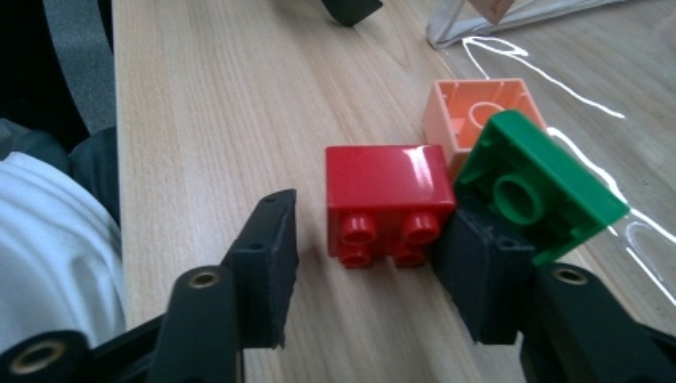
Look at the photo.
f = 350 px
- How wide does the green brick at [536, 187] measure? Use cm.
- 1.9 centimetres.
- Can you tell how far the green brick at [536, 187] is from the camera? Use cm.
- 7.7 centimetres.
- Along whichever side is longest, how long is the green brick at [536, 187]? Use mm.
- 31 millimetres.
